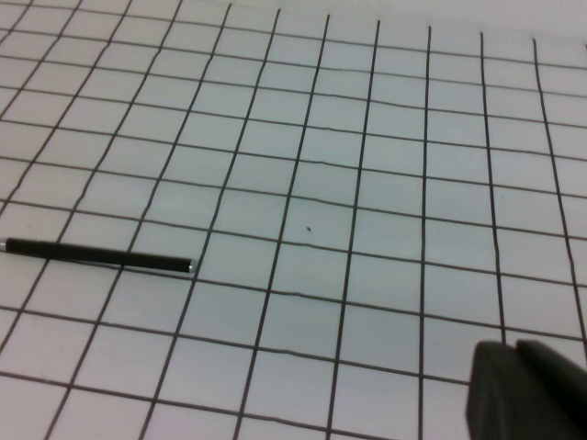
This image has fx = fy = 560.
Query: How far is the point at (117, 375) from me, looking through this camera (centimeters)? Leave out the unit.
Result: 34.9
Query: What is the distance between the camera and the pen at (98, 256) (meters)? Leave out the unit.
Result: 0.401
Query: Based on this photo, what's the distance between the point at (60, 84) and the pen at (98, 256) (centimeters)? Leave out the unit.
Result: 21.1
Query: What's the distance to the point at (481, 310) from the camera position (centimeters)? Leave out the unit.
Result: 39.6
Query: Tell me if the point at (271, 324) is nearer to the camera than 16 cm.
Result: No
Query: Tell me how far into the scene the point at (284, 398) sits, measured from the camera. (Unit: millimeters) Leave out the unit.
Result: 352
